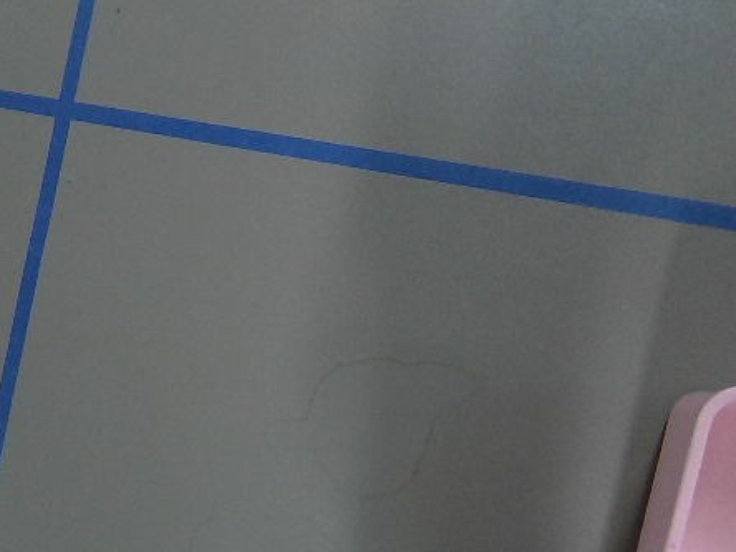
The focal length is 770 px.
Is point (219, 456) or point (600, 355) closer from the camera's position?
point (600, 355)

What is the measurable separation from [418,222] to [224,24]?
0.481 ft

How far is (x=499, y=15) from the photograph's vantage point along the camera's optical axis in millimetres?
367

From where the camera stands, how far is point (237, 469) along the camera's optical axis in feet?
1.254

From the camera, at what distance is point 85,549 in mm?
399

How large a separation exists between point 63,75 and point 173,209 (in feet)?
0.335

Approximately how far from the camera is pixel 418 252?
36.8 centimetres

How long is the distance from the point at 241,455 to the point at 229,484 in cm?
1.7

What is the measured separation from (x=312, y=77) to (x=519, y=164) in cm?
11.1

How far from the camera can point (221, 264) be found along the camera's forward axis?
391 millimetres

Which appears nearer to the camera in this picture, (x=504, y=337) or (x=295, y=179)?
(x=504, y=337)

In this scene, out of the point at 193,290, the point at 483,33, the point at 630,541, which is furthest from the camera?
the point at 193,290

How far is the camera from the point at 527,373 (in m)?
0.354

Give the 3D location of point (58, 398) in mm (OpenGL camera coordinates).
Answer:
(-169, -67, -407)

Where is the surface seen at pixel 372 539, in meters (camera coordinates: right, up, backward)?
(0.002, -0.127, -0.365)

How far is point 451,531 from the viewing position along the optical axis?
0.357 m

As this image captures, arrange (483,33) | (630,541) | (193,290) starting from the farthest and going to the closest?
1. (193,290)
2. (483,33)
3. (630,541)

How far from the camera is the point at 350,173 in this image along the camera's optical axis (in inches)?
14.90

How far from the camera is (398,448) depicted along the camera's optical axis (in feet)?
1.196

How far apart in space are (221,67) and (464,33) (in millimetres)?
124

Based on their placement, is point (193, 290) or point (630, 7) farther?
point (193, 290)

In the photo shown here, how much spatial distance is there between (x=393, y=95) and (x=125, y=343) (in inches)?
7.45

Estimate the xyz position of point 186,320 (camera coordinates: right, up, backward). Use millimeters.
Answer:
(-94, -23, -393)
